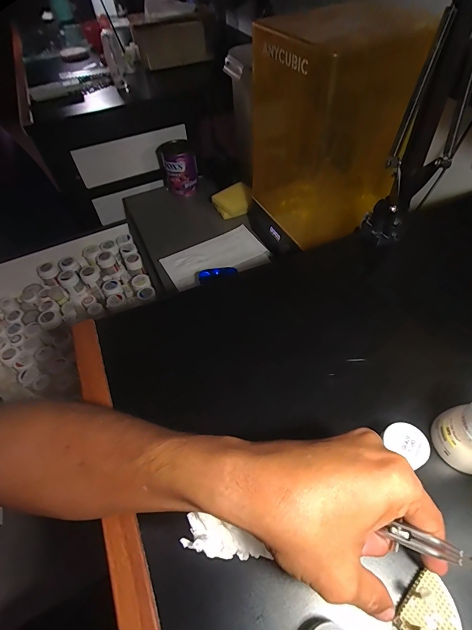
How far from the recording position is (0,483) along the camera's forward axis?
0.230m

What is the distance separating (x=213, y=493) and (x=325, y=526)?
60 millimetres

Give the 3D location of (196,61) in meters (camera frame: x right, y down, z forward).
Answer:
(-0.103, -0.674, 0.896)

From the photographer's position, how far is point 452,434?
0.243 m

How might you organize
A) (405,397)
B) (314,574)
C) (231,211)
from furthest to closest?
(231,211) → (405,397) → (314,574)

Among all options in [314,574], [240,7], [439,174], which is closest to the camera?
[314,574]

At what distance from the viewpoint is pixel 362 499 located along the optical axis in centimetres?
16.7

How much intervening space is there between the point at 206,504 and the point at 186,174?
2.635 ft

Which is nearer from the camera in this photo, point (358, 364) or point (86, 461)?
point (86, 461)

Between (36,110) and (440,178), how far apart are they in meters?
0.865

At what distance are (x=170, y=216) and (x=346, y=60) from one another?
597 mm

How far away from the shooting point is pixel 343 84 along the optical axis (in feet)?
1.319

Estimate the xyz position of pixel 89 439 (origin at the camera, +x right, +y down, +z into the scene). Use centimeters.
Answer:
(-9.5, 8.1, 21.1)

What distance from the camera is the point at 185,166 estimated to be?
0.813 metres

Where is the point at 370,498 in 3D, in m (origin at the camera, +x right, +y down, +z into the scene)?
(0.071, 0.097, 0.168)

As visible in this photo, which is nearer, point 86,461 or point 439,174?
point 86,461

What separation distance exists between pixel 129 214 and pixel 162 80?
1.175 ft

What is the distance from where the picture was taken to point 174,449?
0.629ft

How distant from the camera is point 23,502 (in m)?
0.233

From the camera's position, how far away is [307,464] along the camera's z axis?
177 mm

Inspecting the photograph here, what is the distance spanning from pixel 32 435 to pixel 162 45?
0.982 m

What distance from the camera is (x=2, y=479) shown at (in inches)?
9.03

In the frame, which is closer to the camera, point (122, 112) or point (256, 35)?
point (256, 35)
